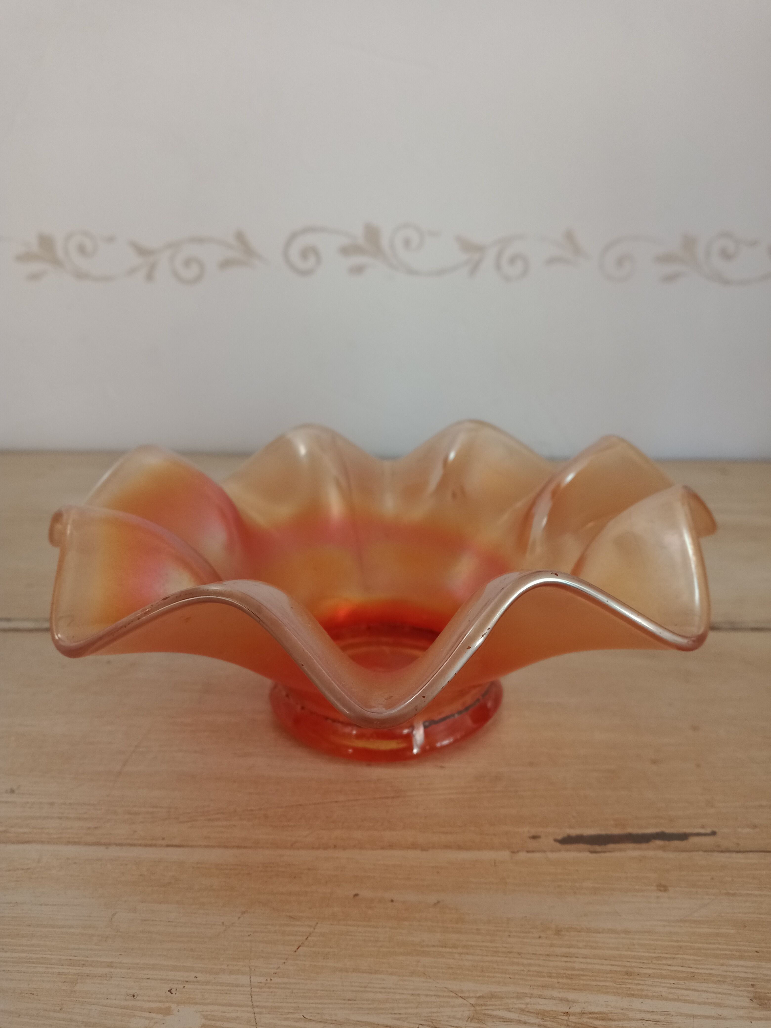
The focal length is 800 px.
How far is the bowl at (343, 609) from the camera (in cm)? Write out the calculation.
Edges: (49, 605), (708, 589)
Physical size ≈ 22.4 cm
Size in pixels = √((708 − 49)² + (605 − 589)²) = 659 px
Distance from the camera = focal length × physical size / size in pixels = 800 × 22.4 / 659 = 27.2 cm
